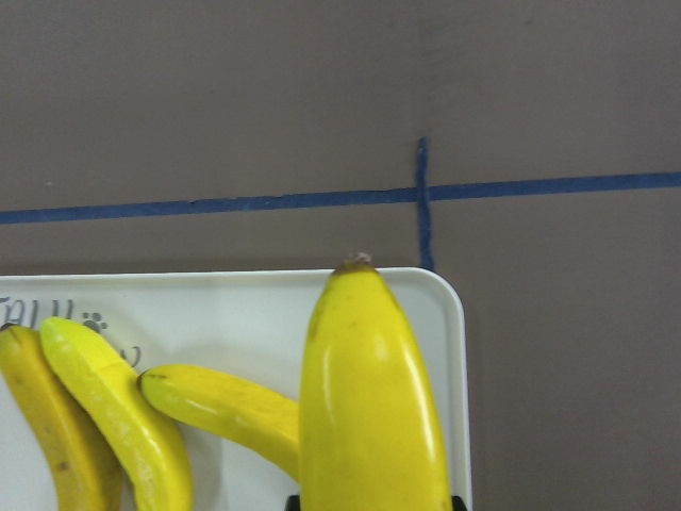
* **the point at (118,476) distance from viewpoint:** 14.1 in.
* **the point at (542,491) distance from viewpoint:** 13.3 in.
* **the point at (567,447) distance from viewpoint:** 13.2 in.
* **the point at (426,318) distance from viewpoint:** 13.4 in.
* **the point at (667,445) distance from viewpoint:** 12.9 in.
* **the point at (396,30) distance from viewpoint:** 13.3 in.
